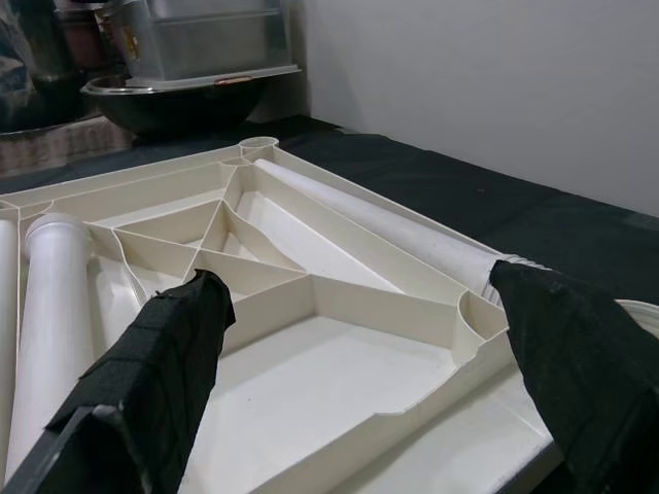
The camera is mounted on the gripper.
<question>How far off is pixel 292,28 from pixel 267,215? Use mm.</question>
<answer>around 507 millimeters</answer>
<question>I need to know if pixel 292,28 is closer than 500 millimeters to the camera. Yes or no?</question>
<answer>no</answer>
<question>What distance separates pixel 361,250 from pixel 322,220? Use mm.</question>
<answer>around 62 millimeters</answer>
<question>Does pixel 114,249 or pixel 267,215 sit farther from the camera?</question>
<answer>pixel 267,215</answer>
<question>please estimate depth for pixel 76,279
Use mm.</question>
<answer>around 287 millimeters</answer>
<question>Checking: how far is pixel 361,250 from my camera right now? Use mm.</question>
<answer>around 336 millimeters</answer>
